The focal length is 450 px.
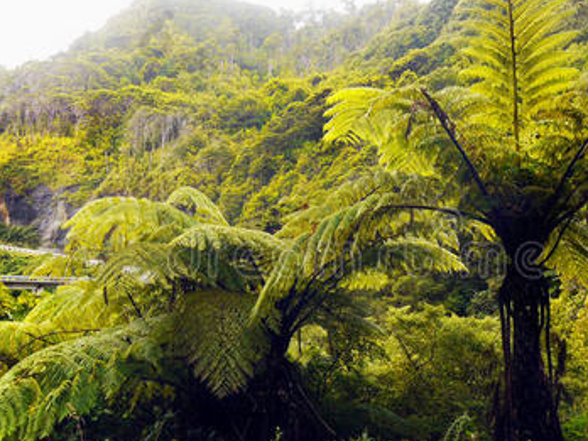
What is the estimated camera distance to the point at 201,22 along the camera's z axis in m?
84.1

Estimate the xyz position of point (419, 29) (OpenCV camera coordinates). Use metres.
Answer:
(10.88, -16.23, 37.49)

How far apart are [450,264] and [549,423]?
1.49 meters

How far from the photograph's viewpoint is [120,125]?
37.7 m

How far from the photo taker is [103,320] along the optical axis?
4442mm

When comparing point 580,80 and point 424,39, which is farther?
point 424,39

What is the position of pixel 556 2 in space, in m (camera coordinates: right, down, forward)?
(1.74, -1.44, 2.77)

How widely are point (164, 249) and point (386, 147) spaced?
1.88m

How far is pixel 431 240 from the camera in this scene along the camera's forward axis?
164 inches

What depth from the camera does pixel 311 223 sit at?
402 centimetres

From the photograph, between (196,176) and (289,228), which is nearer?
(289,228)

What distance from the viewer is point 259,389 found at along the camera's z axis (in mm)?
3684

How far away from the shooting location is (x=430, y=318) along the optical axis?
5439mm

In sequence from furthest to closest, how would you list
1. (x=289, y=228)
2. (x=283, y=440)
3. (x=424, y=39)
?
1. (x=424, y=39)
2. (x=289, y=228)
3. (x=283, y=440)

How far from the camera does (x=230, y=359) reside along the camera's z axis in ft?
9.98

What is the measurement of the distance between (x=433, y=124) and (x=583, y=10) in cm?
2721

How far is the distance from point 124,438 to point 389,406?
260 centimetres

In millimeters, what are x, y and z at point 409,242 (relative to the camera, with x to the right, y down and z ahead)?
(1021, 193, 3774)

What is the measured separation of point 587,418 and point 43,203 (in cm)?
3407

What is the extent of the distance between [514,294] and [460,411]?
222 centimetres

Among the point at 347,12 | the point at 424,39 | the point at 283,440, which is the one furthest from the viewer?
the point at 347,12

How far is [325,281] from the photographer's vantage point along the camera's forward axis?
3.73 metres
